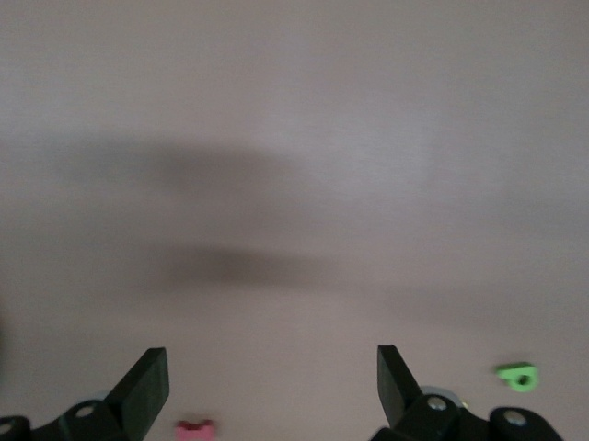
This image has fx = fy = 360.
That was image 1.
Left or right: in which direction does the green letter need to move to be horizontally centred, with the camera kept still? Left.
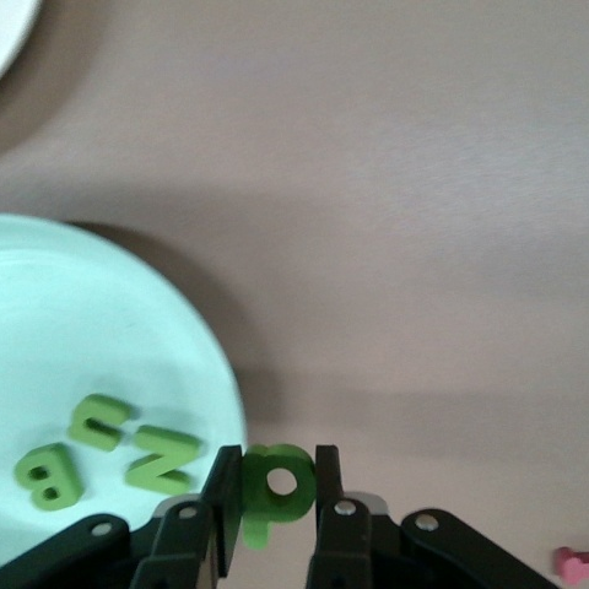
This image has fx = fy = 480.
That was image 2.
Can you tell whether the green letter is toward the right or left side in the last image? Left.
